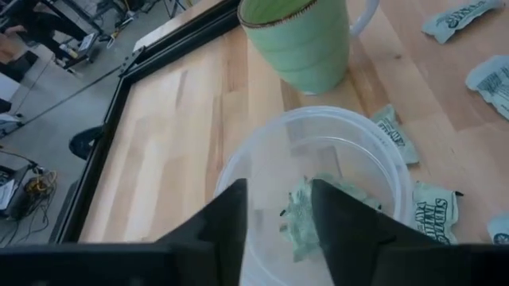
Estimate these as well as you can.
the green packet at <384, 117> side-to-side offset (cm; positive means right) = 9.8
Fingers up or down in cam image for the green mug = up
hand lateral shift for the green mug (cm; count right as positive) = 2.1
